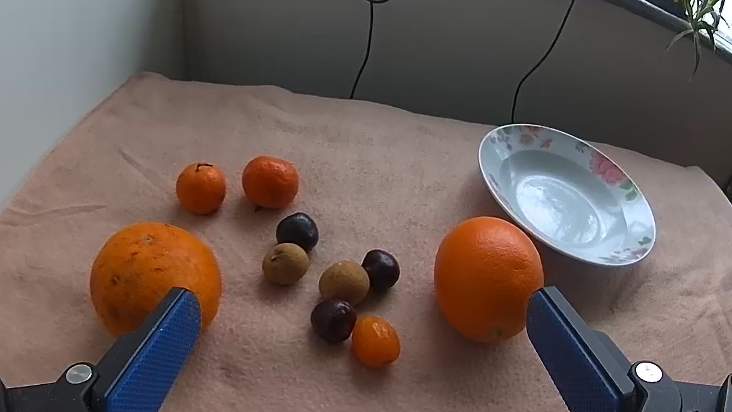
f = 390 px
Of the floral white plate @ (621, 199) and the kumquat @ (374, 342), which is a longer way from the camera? Probably the floral white plate.
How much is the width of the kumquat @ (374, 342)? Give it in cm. Maybe 2.6cm.
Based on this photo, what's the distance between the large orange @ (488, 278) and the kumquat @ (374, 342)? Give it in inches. approx 2.6in
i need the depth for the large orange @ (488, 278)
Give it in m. Approximately 0.186m.
